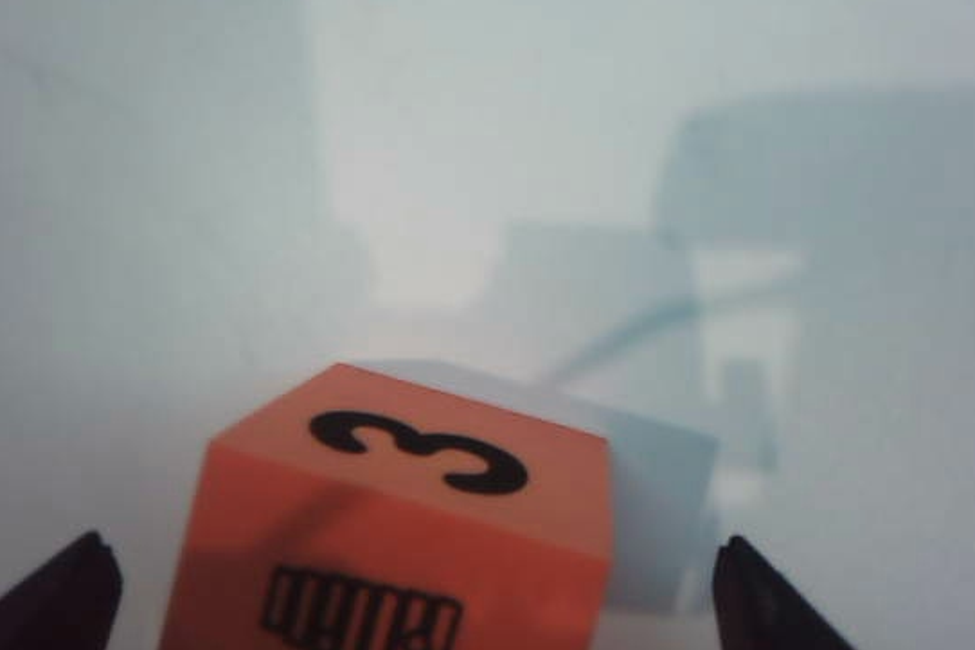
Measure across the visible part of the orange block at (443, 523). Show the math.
Physical size ≈ 5.1 cm
Edge pixels: (189, 523), (610, 523)
Size in the image = 610 − 189 = 421 px
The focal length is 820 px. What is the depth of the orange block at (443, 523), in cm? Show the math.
Distance = focal length × physical size / size in the image = 820 × 5.1 / 421 = 9.9 cm
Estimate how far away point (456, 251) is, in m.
0.14
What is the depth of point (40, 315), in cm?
15.4
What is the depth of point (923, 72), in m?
0.13
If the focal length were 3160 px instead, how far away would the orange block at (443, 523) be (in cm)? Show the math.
Distance = focal length × physical size / size in the image = 3160 × 5.1 / 421 = 38.3 cm
